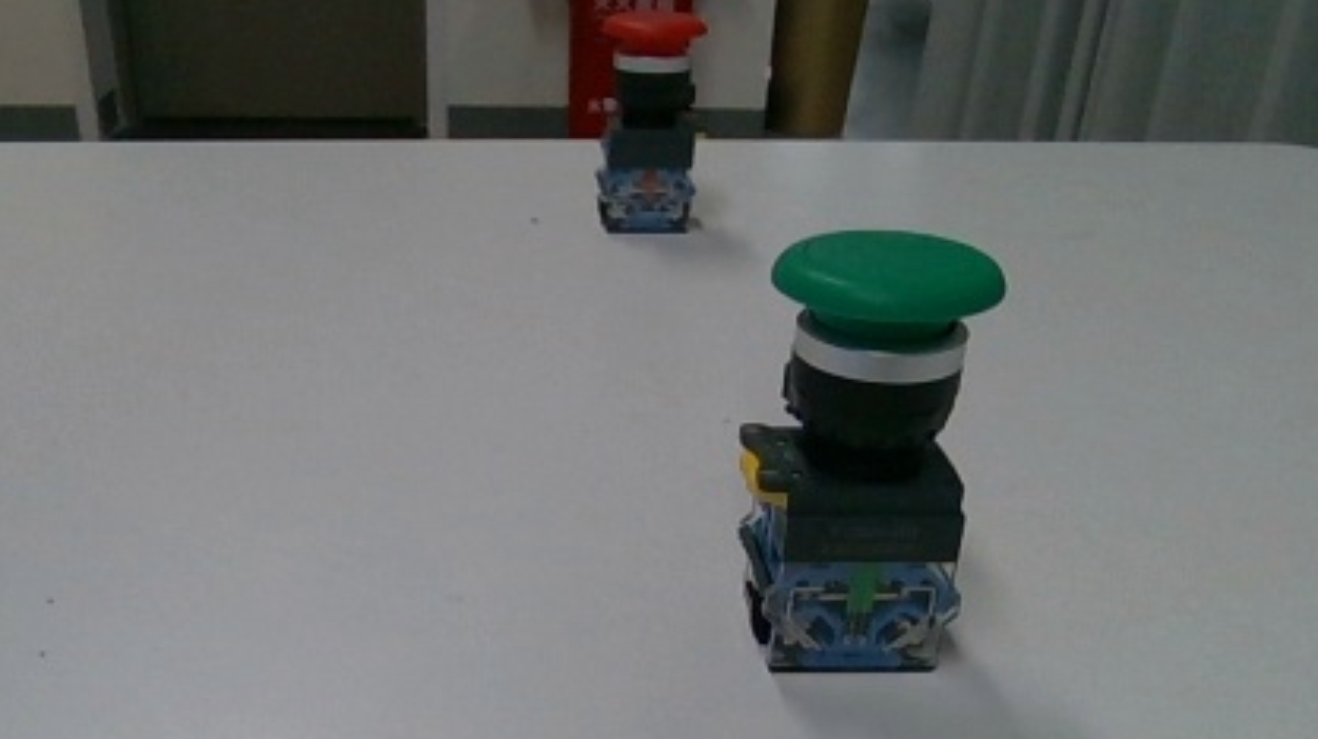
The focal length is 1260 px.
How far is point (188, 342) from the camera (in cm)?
39.8
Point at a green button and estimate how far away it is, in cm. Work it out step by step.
Location: (877, 285)
Edges: (779, 287), (1003, 287)
Apparent size = 1003 − 779 = 224 px
Physical size ≈ 3.6 cm
Distance from the camera = focal length × physical size ÷ apparent size = 1260 × 3.6 ÷ 224 = 20.2 cm
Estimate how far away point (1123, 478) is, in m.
0.322
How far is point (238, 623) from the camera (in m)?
0.266
